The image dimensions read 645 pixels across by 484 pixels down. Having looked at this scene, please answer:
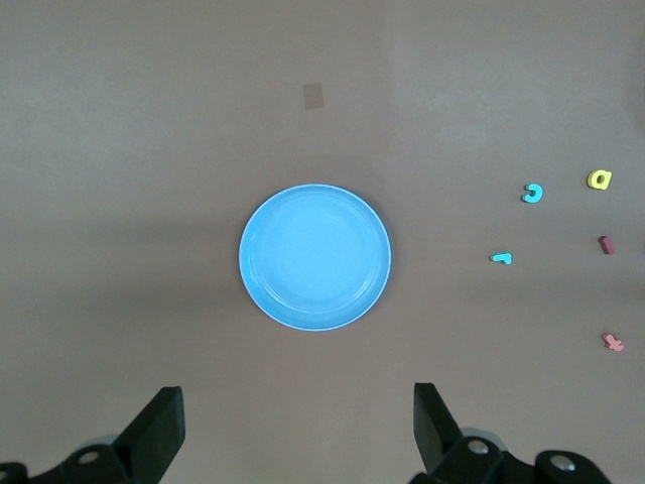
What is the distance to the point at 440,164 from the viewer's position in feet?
1.672

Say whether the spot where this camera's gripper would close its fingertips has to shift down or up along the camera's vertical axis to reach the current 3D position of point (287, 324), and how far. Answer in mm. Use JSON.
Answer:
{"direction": "down", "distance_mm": 43}

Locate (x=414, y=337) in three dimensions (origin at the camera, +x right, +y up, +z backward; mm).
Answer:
(128, -131, -562)

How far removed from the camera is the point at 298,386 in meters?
0.575

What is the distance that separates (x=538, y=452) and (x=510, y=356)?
17.8cm

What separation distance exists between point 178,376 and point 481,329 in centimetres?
44.4

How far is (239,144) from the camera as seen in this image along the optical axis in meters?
0.499

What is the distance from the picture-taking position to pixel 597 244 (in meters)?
0.537

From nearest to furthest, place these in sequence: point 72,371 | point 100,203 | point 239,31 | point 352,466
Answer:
point 239,31, point 100,203, point 72,371, point 352,466

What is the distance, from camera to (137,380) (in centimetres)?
56.8

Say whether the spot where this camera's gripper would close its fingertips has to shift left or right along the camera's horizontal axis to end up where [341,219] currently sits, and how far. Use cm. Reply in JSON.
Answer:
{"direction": "right", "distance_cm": 3.1}

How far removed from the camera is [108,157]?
19.66 inches

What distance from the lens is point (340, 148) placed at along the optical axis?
1.649 ft

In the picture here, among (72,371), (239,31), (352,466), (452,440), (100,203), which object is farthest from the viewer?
(352,466)

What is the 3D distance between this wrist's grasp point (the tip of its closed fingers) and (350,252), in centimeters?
37.0

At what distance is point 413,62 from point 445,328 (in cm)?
36.0

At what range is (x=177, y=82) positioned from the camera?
481 millimetres

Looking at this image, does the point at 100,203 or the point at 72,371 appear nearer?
the point at 100,203

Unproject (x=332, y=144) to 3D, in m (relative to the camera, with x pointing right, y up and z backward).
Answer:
(0.008, 0.130, -0.502)

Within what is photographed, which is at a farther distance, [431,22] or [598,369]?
[598,369]

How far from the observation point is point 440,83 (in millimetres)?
487

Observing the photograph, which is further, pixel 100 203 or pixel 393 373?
pixel 393 373

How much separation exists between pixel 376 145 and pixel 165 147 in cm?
27.0

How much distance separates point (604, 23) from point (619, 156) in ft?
0.542

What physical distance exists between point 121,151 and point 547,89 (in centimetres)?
55.0

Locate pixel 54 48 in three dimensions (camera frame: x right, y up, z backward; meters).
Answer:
(-0.329, 0.240, -0.471)

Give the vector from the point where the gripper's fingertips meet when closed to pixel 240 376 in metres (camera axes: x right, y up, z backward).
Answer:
(-0.114, -0.128, -0.406)
